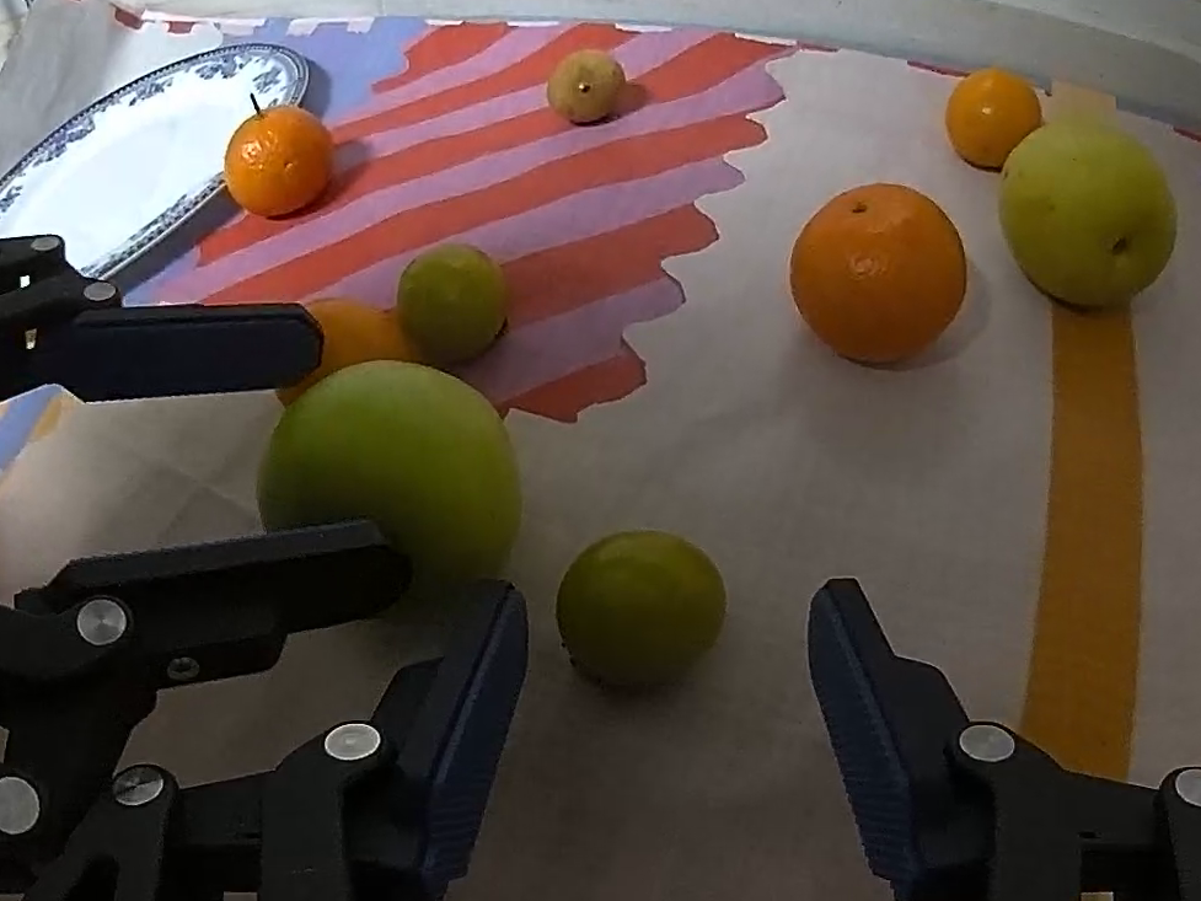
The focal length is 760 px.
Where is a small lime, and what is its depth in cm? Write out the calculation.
Pixel: (642, 607)
Opposite edges: (555, 612), (727, 612)
Apparent size = 727 − 555 = 172 px
True size ≈ 2.9 cm
Depth = focal length × true size ÷ apparent size = 760 × 2.9 ÷ 172 = 12.8 cm
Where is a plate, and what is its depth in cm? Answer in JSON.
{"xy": [79, 177], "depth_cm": 29.0}
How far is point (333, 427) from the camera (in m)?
0.119
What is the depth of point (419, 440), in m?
0.120
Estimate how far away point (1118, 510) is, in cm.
14.7
